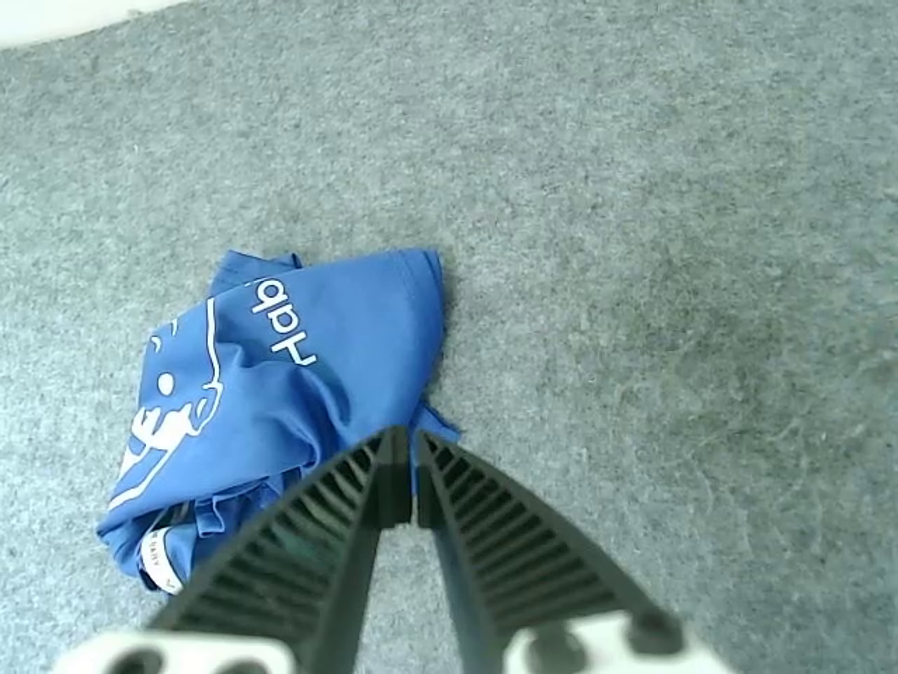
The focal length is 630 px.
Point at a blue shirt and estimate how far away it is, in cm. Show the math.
Pixel: (298, 358)
Edges: (121, 467), (442, 291)
Span in the image = sqrt((442 - 121)^2 + (467 - 291)^2) = 366 px
Real span: about 19.7 cm
Distance from the camera = focal length * real span / span in the image = 630 * 19.7 / 366 = 33.9 cm
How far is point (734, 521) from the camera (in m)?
0.289
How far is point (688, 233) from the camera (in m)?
0.329
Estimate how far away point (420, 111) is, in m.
0.386
